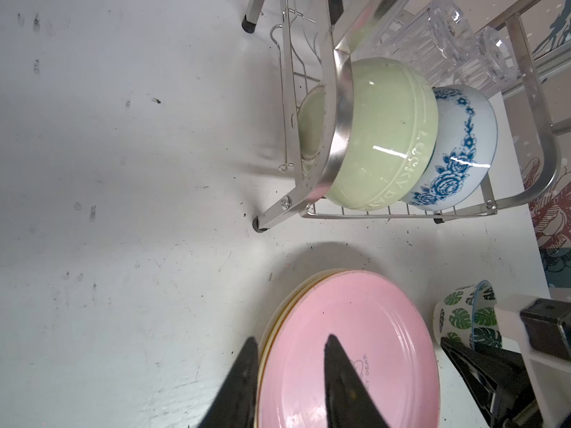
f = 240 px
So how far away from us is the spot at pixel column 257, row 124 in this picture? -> Depth: 27.3 cm.
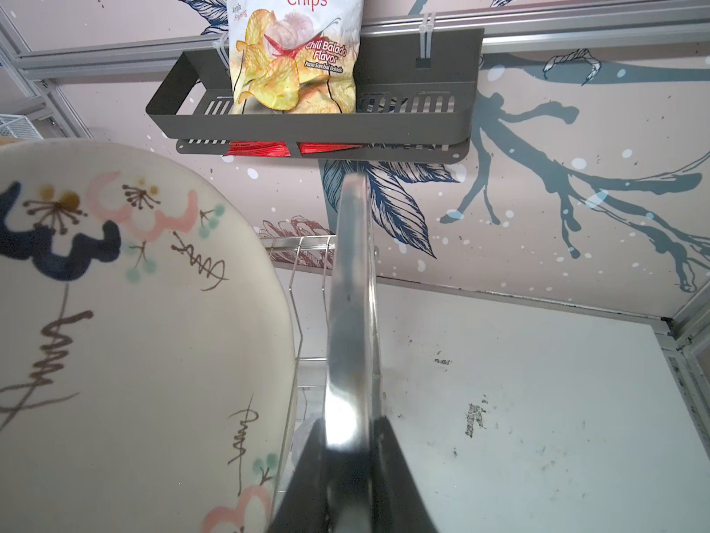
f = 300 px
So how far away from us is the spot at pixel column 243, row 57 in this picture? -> Depth: 35.6 cm.
